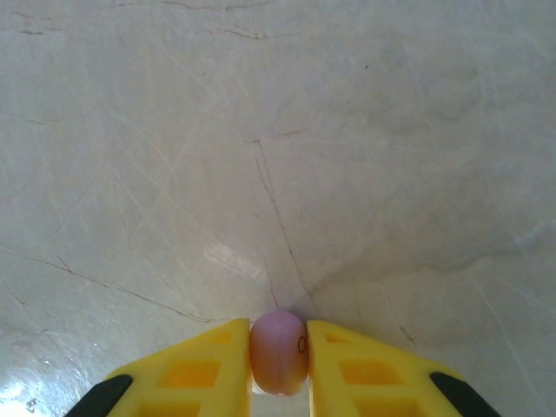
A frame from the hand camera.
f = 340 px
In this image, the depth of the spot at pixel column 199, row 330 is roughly 4.3 inches.
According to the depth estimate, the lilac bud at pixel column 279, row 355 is 3.2 inches from the camera.
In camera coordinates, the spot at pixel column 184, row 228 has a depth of 4.0 inches.
